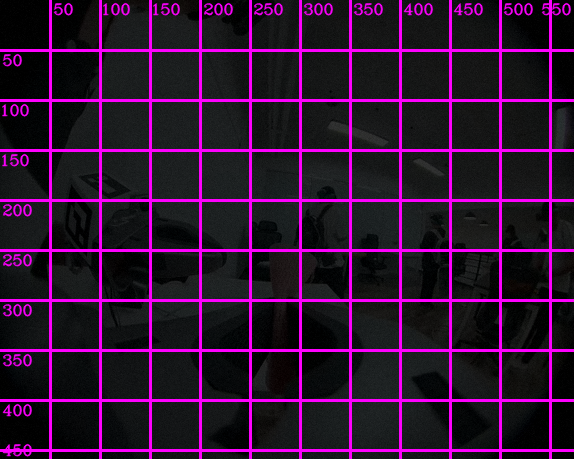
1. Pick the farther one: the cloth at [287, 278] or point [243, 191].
point [243, 191]
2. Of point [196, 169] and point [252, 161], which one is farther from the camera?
point [252, 161]
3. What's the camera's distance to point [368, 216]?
approximately 331 centimetres
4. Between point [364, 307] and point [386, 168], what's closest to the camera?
point [364, 307]
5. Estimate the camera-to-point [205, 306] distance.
approximately 45 centimetres
